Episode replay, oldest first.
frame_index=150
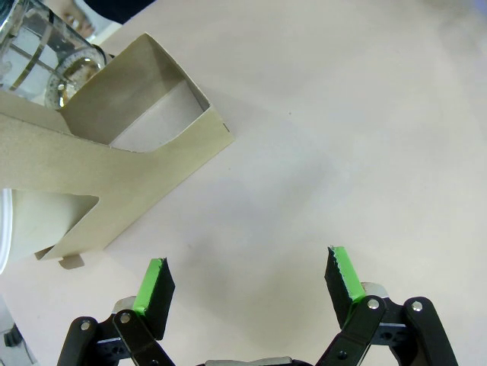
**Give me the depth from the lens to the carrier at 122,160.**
Measured from the camera, the carrier at 122,160 is 0.160m away.

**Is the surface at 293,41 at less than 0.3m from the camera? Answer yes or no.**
Yes.

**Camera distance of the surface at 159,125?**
The surface at 159,125 appears at a camera distance of 0.263m.

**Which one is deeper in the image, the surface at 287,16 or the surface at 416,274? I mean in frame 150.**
For the surface at 416,274 versus the surface at 287,16, the deeper object is the surface at 287,16.

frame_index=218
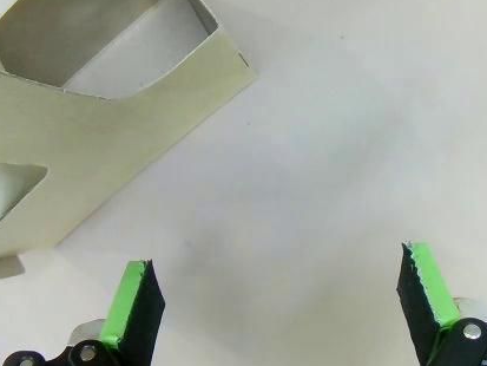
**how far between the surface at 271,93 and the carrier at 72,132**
A straight line from the surface at 271,93 to the carrier at 72,132 would be 0.122m long.

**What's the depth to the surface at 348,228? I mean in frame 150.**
The camera is separated from the surface at 348,228 by 0.231m.

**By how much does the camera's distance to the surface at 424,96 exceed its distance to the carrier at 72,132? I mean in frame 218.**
From the camera, the surface at 424,96 is more distant than the carrier at 72,132 by 0.060m.

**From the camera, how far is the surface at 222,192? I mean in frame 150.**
The surface at 222,192 lies at roughly 0.250m from the camera.

